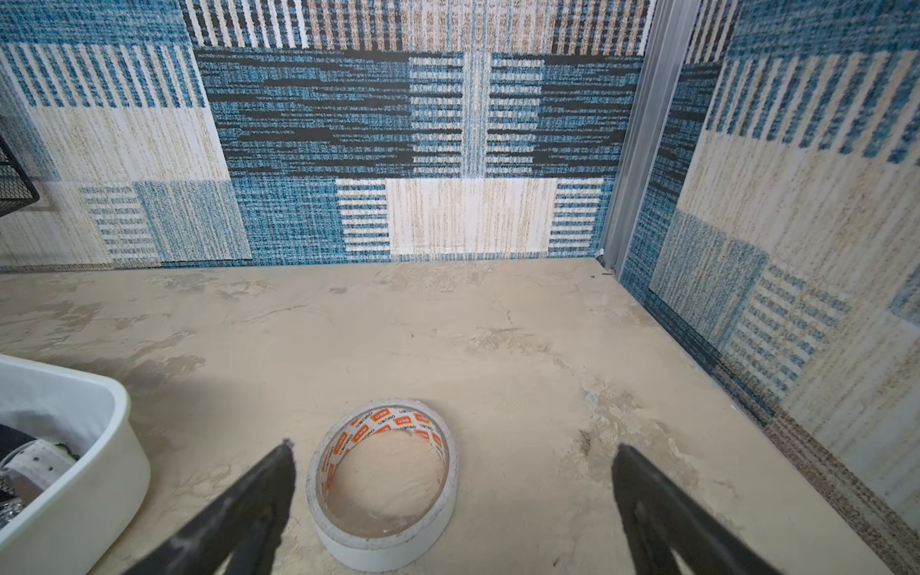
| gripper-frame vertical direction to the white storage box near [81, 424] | down |
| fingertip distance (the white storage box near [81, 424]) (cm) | 28.1 |
